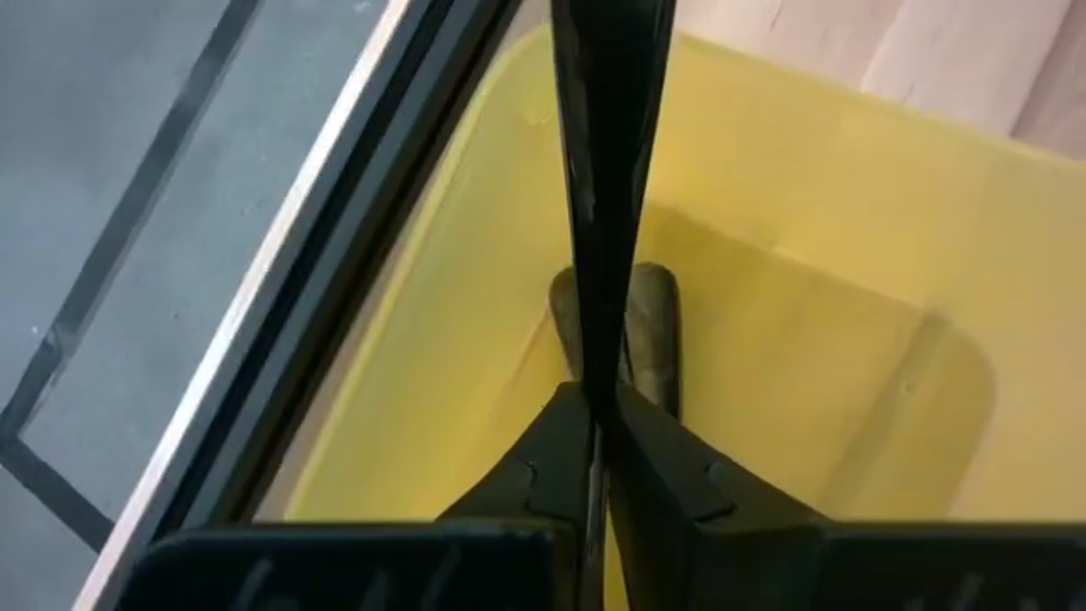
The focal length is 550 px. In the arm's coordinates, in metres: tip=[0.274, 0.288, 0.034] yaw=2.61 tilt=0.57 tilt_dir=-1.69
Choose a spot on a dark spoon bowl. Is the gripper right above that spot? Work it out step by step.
Dark spoon bowl: at (654, 331)
Spot straight below the gripper: (621, 405)
Gap right in the picture ~ 0.010 m
Gap up in the picture ~ 0.017 m
Picture right, in the arm's axes = (cos(yaw), sin(yaw)) = (cos(2.61), sin(2.61)) = (-0.862, 0.507)
Picture up, in the arm's axes = (-sin(yaw), cos(yaw)) = (-0.507, -0.862)
Move = gap right * picture right + gap up * picture up = 0.010 * (-0.862, 0.507) + 0.017 * (-0.507, -0.862) = (-0.017, -0.010) m
Goal = tip + move = (0.274, 0.288) + (-0.017, -0.010) = (0.257, 0.278) m
Length of the move = sqrt((-0.017)**2 + (-0.010)**2) = 0.01972 m
Lined up (within 0.02 m)? 0.01972 < 0.02, so yes
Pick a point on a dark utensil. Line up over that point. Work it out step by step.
Dark utensil: at (606, 189)
Spot straight below the gripper: (621, 405)
Gap right in the picture ~ 0.009 m, after correcting for the viewing angle (in raw pixels, the point is left of the landing spot)
Gap up in the picture ~ 0.028 m
Picture right, in the arm's axes = (cos(yaw), sin(yaw)) = (cos(2.61), sin(2.61)) = (-0.862, 0.507)
Picture up, in the arm's axes = (-sin(yaw), cos(yaw)) = (-0.507, -0.862)
Move = gap right * picture right + gap up * picture up = 0.009 * (-0.862, 0.507) + 0.028 * (-0.507, -0.862) = (-0.022, -0.020) m
Goal = tip + move = (0.274, 0.288) + (-0.022, -0.020) = (0.252, 0.268) m
Length of the move = sqrt((-0.022)**2 + (-0.020)**2) = 0.030 m
Already lined up (within 0.02 m)? 0.030 >= 0.02, so no
